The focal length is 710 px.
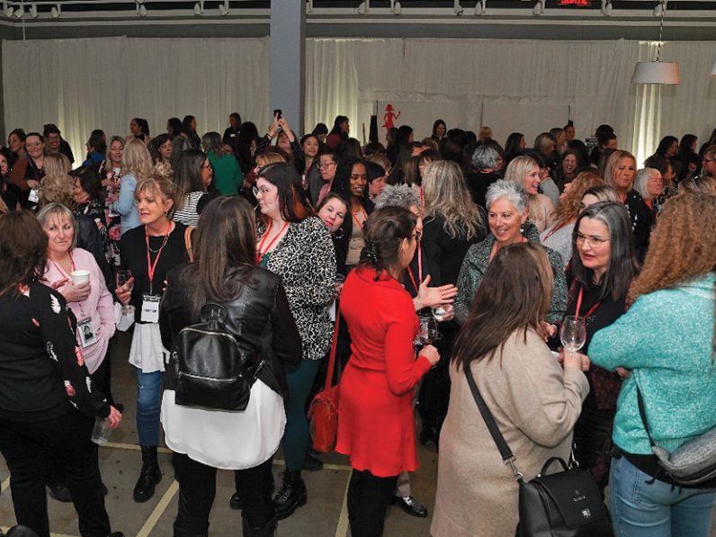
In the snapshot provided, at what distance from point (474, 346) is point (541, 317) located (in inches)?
8.9

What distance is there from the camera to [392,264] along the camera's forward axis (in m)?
2.60

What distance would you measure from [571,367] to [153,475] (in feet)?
7.78

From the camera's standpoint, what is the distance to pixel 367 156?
702 cm

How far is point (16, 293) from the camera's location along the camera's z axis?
98.8 inches

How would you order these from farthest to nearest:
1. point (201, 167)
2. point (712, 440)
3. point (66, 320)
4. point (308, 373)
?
point (201, 167)
point (308, 373)
point (66, 320)
point (712, 440)

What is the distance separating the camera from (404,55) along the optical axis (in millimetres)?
12692

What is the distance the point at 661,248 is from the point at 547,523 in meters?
0.88

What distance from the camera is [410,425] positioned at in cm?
272

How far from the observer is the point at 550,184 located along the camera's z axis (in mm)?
5722

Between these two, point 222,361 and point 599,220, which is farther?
point 599,220

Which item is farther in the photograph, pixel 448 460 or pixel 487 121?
pixel 487 121

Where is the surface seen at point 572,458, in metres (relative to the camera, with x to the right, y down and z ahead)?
(0.72, 0.64, 2.42)

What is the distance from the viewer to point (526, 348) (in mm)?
2110

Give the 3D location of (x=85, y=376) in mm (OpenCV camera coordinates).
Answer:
(-1044, 413, 2655)

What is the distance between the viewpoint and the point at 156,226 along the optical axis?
345cm

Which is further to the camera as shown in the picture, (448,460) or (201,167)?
(201,167)

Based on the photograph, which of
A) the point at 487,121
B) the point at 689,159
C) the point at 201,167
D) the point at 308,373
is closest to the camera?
the point at 308,373

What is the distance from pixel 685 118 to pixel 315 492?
37.1 feet

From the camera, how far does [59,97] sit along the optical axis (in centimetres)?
1410

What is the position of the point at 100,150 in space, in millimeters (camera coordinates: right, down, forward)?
(-3080, -1408, 8271)

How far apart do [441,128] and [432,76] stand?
8.32ft

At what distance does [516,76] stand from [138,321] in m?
10.5
